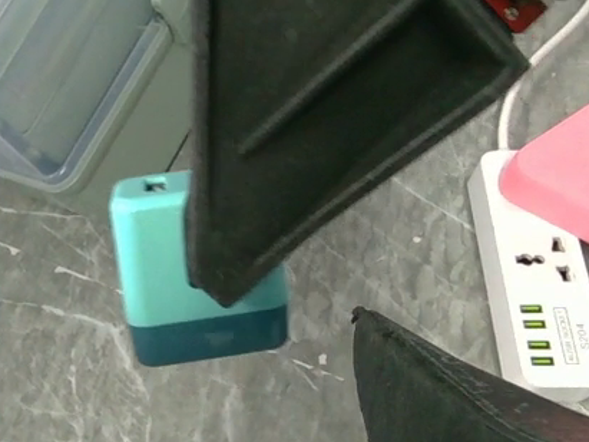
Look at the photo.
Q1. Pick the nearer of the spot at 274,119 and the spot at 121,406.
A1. the spot at 274,119

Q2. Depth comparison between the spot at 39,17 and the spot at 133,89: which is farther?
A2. the spot at 133,89

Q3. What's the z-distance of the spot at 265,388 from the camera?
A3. 18.1 inches

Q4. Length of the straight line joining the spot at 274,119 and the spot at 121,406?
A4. 16.7 inches

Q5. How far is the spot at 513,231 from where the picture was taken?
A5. 16.2 inches

